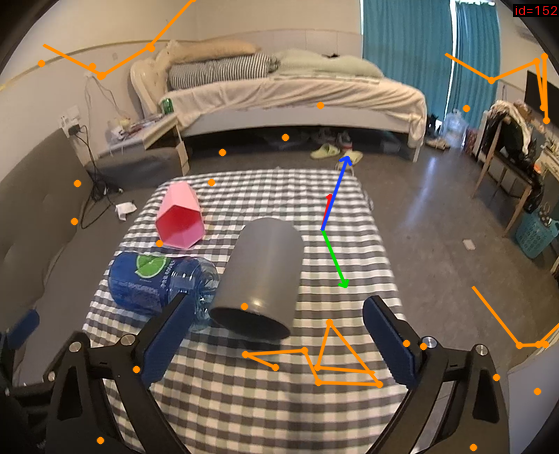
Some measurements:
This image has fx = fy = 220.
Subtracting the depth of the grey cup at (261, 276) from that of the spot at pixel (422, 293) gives 55 cm.
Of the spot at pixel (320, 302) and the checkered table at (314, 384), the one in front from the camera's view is the checkered table at (314, 384).
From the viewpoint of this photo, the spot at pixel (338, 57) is 147 cm away.
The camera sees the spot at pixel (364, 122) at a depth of 129 cm.
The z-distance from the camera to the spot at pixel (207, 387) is 15 cm.
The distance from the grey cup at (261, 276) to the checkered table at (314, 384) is 11 cm.
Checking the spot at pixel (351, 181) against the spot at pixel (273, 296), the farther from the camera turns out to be the spot at pixel (351, 181).
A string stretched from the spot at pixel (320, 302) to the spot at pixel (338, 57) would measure 221 cm.
